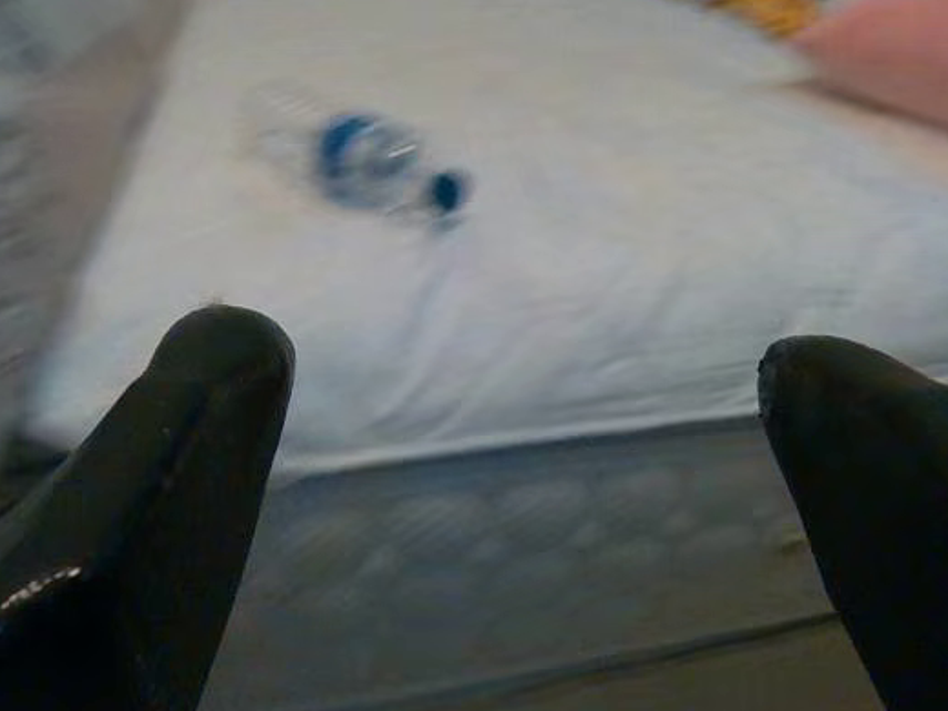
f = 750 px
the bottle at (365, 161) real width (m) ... 0.07
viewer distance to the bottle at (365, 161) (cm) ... 52
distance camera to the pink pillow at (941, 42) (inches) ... 27
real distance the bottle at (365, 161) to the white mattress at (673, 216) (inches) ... 9
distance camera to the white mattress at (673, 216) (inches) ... 22
